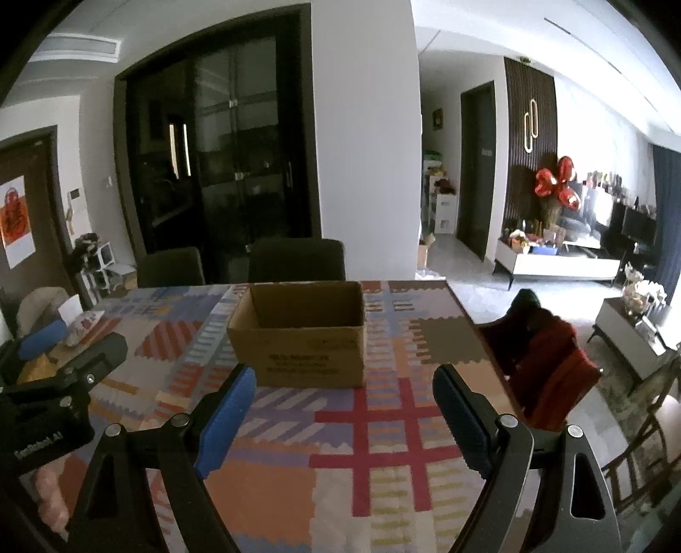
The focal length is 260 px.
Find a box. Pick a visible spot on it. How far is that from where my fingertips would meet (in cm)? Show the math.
Where the fingertips would meet: at (346, 365), depth ≈ 12.9 cm
Box: at (301, 334), depth ≈ 40.6 cm
Ahead = object depth - fingertip depth = 40.6 - 12.9 = 27.7 cm
Right of the fingertips ≈ -6.9 cm
Down from the fingertips ≈ 2.9 cm
Total distance = sqrt(ahead^2 + right^2 + down^2) = sqrt(27.7^2 + (-6.9)^2 + 2.9^2) = 28.7 cm
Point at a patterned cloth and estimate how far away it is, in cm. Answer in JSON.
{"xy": [362, 469], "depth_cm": 33.3}
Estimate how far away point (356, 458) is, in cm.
35.0
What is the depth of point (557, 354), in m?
0.44
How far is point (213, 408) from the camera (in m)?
0.08
